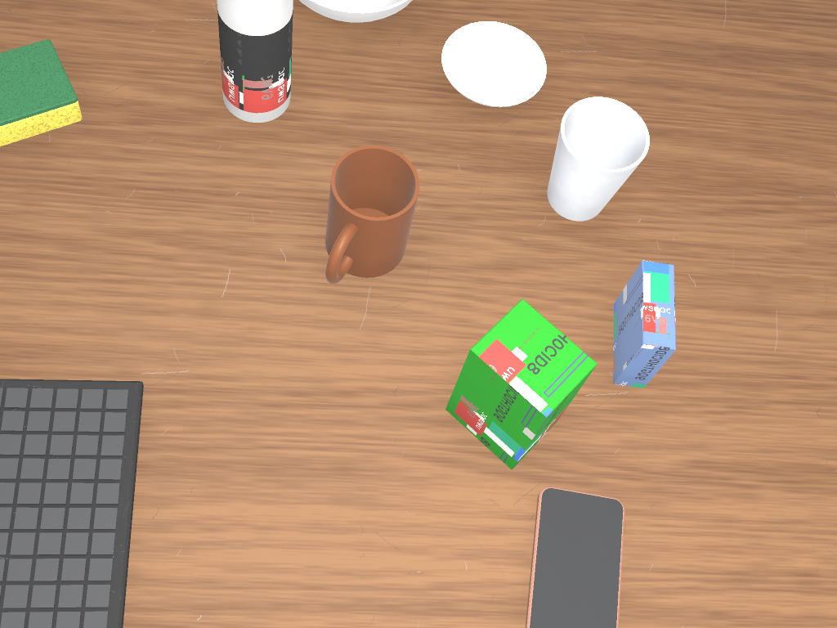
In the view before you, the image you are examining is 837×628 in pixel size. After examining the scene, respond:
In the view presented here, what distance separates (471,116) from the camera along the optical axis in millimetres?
1021

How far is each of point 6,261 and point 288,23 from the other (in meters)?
0.310

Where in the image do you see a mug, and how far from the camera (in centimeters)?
[374, 195], 93.8 centimeters

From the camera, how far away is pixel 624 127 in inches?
36.94

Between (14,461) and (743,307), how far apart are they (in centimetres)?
63.1

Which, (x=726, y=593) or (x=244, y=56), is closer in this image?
(x=726, y=593)

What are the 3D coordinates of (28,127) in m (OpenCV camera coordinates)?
(-0.342, -0.164, 0.936)

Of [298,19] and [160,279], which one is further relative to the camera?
[298,19]

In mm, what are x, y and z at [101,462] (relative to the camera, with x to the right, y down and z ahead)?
(-242, 113, 814)

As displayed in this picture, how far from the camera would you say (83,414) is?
82.9 centimetres

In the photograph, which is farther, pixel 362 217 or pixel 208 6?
pixel 208 6

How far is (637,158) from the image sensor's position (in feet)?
3.021

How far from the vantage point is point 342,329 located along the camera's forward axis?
0.907 metres

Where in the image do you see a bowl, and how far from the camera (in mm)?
[494,64], 1048 mm

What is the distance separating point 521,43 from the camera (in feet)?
3.439

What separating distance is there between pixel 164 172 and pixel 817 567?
648mm

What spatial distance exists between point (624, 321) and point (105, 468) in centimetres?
43.8

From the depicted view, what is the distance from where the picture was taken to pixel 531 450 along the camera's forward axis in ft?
2.888

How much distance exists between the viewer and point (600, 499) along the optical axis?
2.823 feet
